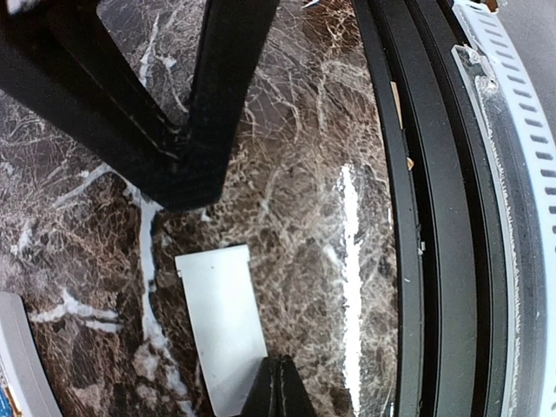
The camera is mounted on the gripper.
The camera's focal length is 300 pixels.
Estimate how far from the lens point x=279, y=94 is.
About 12.8cm from the camera.
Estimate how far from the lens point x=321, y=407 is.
About 9.4cm from the camera.
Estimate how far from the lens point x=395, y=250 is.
About 11.0cm from the camera.
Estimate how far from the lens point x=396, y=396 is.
About 9.4cm from the camera.
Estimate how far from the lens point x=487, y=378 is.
About 9.4cm from the camera.
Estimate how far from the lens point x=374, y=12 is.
About 14.9cm from the camera.
